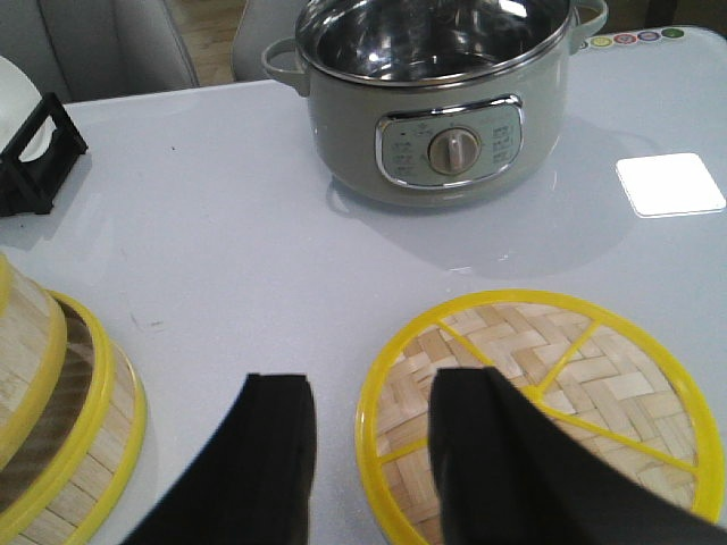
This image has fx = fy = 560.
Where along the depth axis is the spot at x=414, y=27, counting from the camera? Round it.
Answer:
Its depth is about 22 in.
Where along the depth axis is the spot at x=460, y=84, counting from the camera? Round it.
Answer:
Its depth is about 16 in.
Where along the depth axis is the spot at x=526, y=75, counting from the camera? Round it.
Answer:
Its depth is about 17 in.
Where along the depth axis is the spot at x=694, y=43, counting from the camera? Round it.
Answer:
Its depth is about 27 in.
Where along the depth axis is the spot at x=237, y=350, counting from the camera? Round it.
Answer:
Its depth is about 18 in.
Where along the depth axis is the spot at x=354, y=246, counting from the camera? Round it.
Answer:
Its depth is about 20 in.
